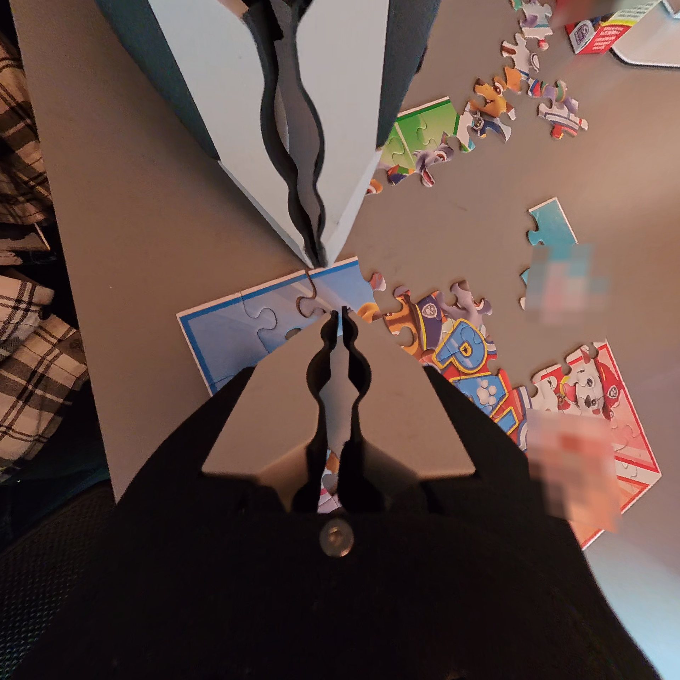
Question: What's the range from the camera to the spot at column 97, row 516, in metres?
Answer: approx. 0.190 m

Question: Find the distance between the spot at column 180, row 214 and the camera. Measure in metres.
Answer: approx. 0.142 m

Question: Between the spot at column 310, row 491 and the spot at column 38, row 206, what's closest to the camera?
Answer: the spot at column 310, row 491

Question: What distance separates the spot at column 25, row 413 from the spot at column 507, row 423, in metres?
Answer: approx. 0.335 m

Question: Estimate how far from the lens the spot at column 507, row 423 is. Measure in metres.
Answer: approx. 0.183 m

Question: What is the true 3D distance from the spot at column 38, row 206 to the spot at column 400, row 436, in metres?
Answer: approx. 0.294 m

Question: I wonder if the spot at column 400, row 436 is further away from the camera than the spot at column 25, row 413.
Answer: no

